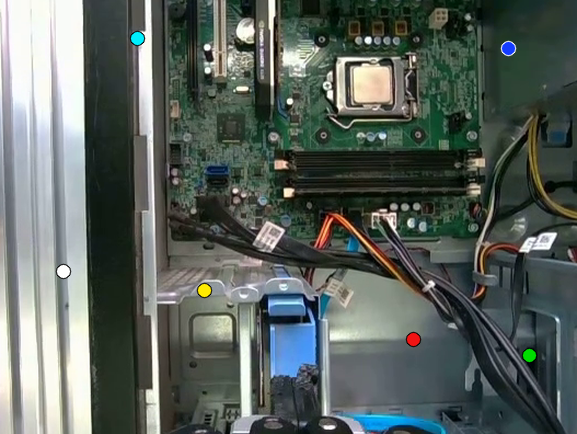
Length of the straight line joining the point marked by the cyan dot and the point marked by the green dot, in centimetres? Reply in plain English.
The segment joining the point marked by the cyan dot and the point marked by the green dot has a length of 36.1 cm.

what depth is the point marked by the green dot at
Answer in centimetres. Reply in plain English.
The camera is separated from the point marked by the green dot by 35.2 cm.

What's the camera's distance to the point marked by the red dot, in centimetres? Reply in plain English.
The distance between the lens and the point marked by the red dot is 36.2 cm.

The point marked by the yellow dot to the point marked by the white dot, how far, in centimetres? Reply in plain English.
Going straight from the point marked by the yellow dot to the point marked by the white dot covers 20.4 cm.

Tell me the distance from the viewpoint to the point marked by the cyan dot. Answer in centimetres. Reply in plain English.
The point marked by the cyan dot has a depth from the camera of 17.9 cm.

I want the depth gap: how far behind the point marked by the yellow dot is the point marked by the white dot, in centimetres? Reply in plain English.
From the viewpoint, the point marked by the white dot is farther than the point marked by the yellow dot by approximately 14.5 cm.

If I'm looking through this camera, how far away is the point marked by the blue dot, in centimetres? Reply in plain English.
In this image, the depth of the point marked by the blue dot is roughly 32.7 cm.

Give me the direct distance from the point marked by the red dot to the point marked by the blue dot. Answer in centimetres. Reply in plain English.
The 3D distance between the point marked by the red dot and the point marked by the blue dot comes to 23.7 cm.

